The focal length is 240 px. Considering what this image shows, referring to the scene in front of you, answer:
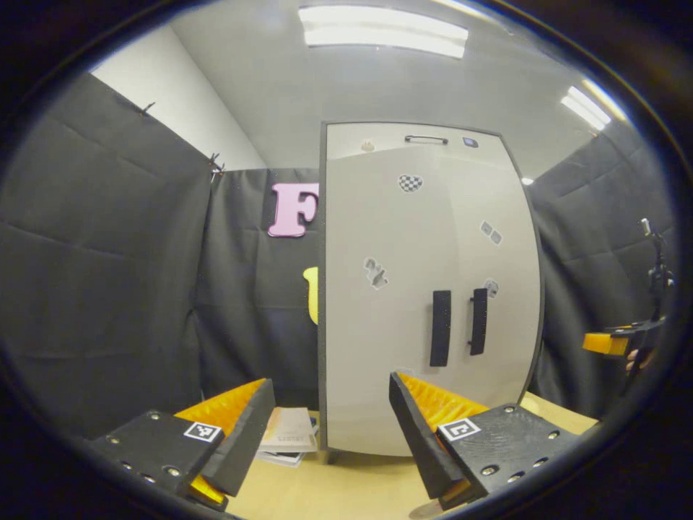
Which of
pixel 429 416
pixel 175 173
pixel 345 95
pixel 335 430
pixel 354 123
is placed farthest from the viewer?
pixel 345 95

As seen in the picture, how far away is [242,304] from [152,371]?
519 mm

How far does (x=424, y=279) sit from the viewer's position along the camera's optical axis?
1.465 ft

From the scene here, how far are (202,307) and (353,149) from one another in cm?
90.2

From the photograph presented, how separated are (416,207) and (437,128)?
0.310m

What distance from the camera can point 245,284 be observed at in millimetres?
938

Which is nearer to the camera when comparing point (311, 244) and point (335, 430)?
point (335, 430)

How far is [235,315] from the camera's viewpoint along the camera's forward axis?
2.886 ft

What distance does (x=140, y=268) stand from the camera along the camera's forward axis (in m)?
0.583

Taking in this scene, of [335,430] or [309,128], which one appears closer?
[335,430]

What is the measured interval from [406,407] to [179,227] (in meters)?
1.076

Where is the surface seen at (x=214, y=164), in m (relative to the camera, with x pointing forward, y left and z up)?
(1.095, 0.762, 0.654)

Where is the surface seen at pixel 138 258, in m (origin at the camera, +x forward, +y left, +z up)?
(0.577, 0.740, 0.009)

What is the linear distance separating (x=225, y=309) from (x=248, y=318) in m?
0.113

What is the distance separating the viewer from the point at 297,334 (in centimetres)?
91.6

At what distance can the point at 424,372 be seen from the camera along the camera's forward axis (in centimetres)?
41.1

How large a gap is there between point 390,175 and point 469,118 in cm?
226.9

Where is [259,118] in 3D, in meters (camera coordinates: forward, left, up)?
(1.796, 0.829, 1.630)

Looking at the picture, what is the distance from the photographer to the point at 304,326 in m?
0.932

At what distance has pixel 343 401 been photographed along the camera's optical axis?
42.1cm

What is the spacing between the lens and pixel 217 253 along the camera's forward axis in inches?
37.10

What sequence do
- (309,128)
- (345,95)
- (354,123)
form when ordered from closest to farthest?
(354,123) < (345,95) < (309,128)

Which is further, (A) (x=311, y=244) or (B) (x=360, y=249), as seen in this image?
(A) (x=311, y=244)
